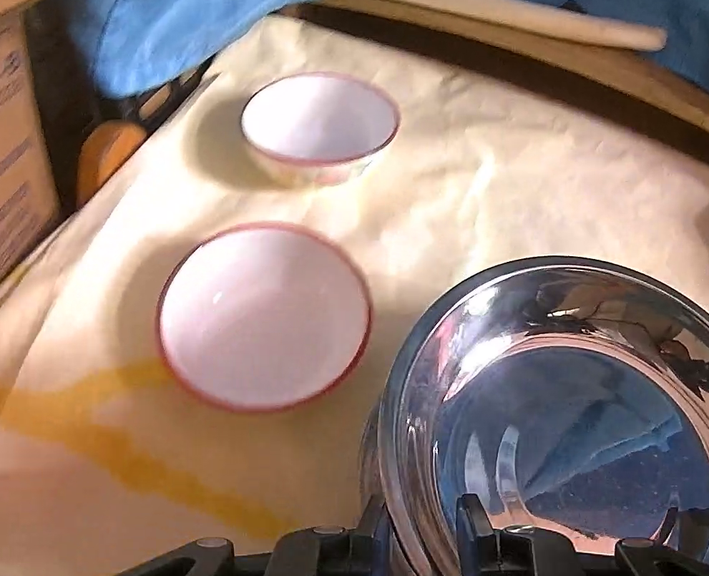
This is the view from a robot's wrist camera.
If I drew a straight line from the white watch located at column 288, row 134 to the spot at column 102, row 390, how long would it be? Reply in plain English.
I don't see the white watch anywhere in the frame.
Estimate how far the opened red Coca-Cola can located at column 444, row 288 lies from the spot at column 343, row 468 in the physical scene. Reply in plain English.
There isn't an opened red Coca-Cola can in this view.
What's the range from the camera to the cream cloth located at column 491, row 187? Reply in plain English.
About 291 millimetres.
